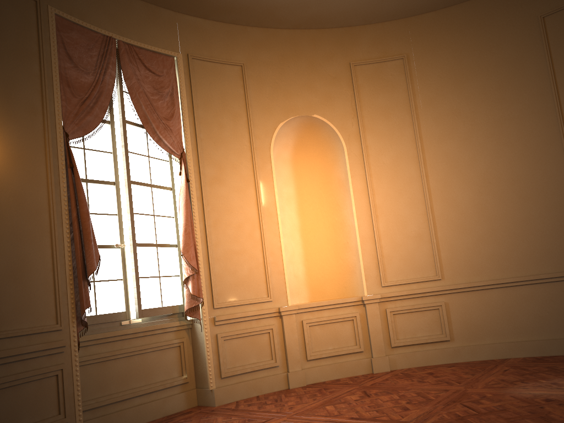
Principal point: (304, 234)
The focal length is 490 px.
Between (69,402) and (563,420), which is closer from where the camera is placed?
(563,420)

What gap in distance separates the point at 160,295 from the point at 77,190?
1.33 m

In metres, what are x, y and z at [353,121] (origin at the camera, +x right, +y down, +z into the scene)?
(0.61, -1.39, 6.03)

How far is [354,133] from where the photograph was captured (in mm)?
6019

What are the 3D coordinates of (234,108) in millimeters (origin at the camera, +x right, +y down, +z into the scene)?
(-809, -1444, 5629)

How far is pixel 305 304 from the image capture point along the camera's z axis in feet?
18.2

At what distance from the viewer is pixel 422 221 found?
19.3ft

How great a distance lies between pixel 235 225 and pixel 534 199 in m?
3.37

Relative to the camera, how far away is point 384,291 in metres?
5.80

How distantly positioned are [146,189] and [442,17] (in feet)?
13.5

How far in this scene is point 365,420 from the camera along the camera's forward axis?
373 centimetres

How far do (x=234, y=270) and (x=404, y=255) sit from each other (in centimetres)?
203

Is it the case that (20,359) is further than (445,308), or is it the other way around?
(445,308)

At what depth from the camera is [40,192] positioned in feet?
12.8

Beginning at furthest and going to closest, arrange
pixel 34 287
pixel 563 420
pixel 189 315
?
pixel 189 315
pixel 34 287
pixel 563 420

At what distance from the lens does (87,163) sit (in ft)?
15.1

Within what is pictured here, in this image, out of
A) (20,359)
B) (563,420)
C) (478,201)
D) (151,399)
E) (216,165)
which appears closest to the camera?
(563,420)

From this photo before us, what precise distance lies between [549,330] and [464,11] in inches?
153

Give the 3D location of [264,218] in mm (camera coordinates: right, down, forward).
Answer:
(-456, -173, 5577)

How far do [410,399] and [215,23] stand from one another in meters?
4.59

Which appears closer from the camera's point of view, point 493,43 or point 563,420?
point 563,420

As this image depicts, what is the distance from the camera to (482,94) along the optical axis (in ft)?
19.1

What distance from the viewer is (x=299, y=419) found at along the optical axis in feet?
13.1
